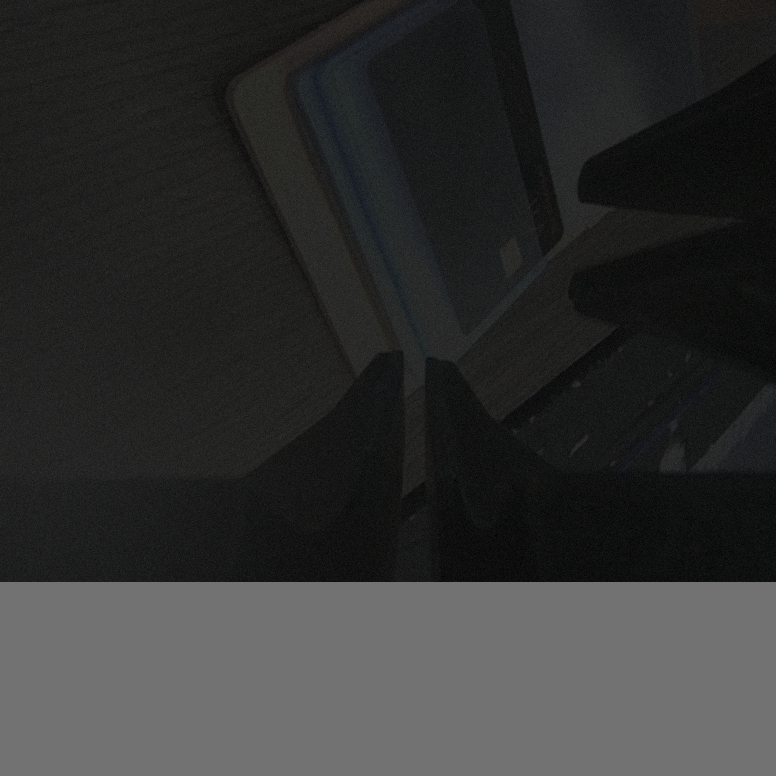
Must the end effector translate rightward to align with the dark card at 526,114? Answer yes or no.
yes

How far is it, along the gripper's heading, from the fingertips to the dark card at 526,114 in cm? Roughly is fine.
Roughly 9 cm.

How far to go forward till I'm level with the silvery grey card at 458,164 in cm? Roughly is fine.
The silvery grey card at 458,164: 7 cm.

